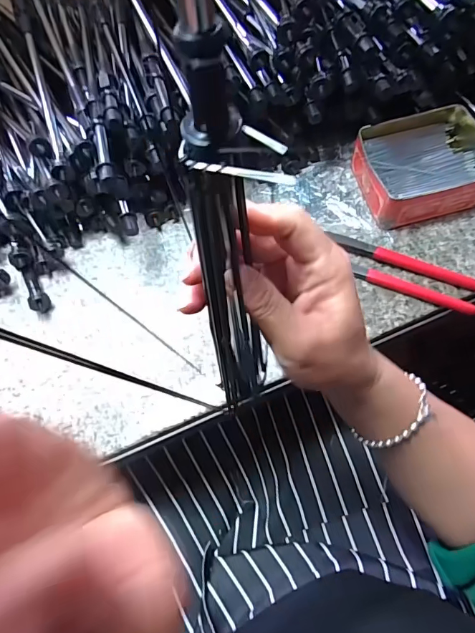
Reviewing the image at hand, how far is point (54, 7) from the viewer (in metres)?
0.50

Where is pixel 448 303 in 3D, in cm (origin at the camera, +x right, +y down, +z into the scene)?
(20.2, -1.2, 39.4)

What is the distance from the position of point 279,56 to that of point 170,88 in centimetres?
10.7

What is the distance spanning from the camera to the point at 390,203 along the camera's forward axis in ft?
1.33

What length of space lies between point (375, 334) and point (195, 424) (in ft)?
0.62

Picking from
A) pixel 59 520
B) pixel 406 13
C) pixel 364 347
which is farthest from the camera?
pixel 406 13

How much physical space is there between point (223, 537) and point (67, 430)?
24.1 centimetres

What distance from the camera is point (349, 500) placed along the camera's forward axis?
46.3cm

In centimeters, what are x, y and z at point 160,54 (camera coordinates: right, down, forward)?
(-7.4, -25.4, 41.6)

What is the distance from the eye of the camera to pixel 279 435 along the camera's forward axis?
0.52 metres

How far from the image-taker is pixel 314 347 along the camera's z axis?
209 mm

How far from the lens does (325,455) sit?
48.6cm

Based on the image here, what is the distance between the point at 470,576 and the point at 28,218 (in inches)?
19.25

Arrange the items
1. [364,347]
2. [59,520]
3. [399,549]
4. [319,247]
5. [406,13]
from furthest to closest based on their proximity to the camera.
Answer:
[399,549] → [406,13] → [364,347] → [319,247] → [59,520]

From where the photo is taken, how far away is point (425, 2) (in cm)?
35.5

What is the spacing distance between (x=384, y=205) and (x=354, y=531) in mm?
346

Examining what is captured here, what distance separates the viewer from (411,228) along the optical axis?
43.5cm

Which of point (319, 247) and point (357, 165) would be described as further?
point (357, 165)

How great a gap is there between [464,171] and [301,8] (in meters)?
0.22

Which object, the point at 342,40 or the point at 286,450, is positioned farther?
the point at 286,450

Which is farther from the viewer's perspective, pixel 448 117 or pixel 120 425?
pixel 448 117

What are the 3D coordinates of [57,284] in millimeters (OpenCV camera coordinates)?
(-185, -33, 444)

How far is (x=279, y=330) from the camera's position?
0.691 ft
